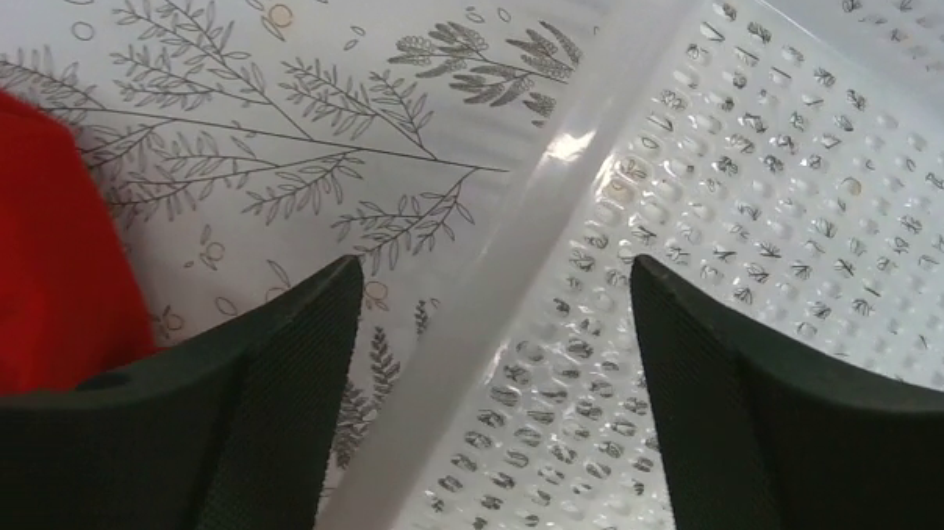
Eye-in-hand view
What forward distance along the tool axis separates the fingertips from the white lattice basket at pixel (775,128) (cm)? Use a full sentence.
The axial distance from the jaws to the white lattice basket at pixel (775,128) is 8.9 cm.
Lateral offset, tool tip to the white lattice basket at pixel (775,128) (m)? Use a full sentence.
Taken left-right from the claw, the white lattice basket at pixel (775,128) is located 0.107 m to the right.
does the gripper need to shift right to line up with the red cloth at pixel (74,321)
No
